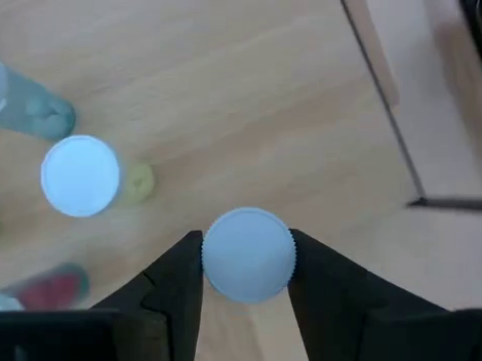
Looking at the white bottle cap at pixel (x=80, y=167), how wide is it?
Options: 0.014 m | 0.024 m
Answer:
0.024 m
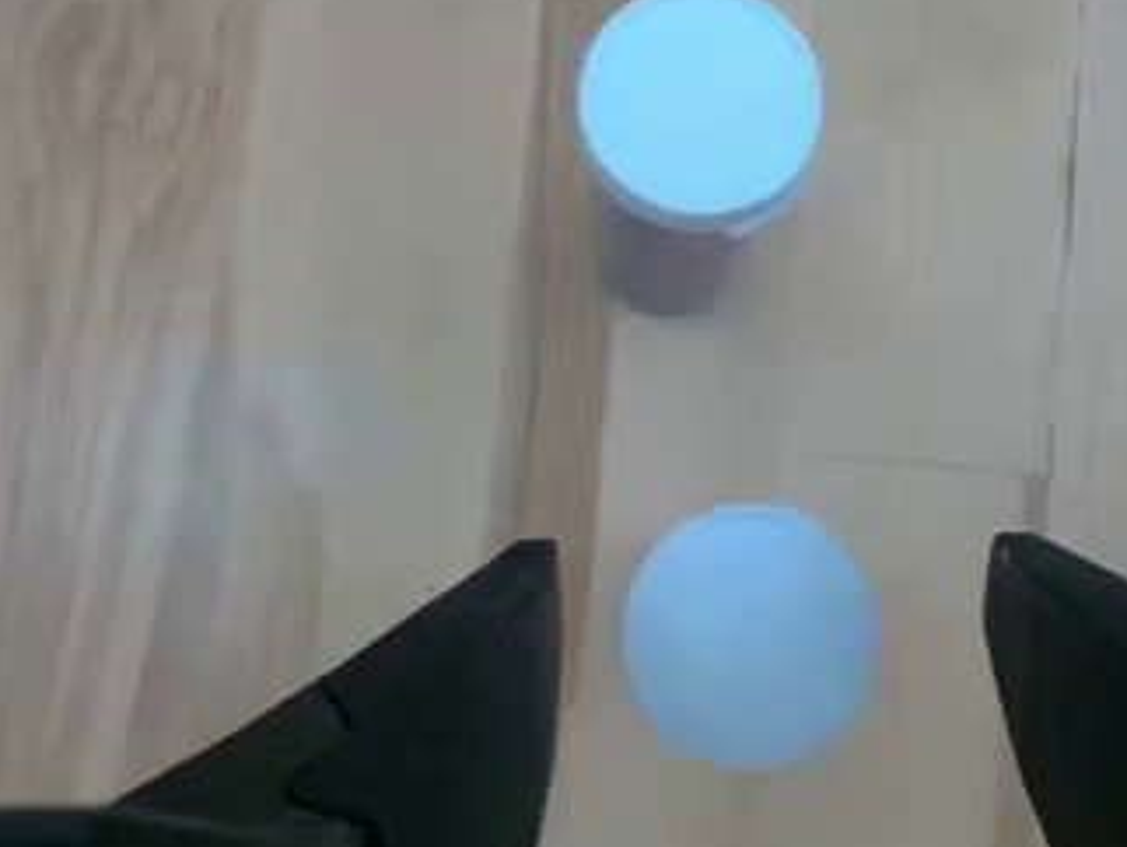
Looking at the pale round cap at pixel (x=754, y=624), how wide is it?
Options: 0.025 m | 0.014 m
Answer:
0.025 m
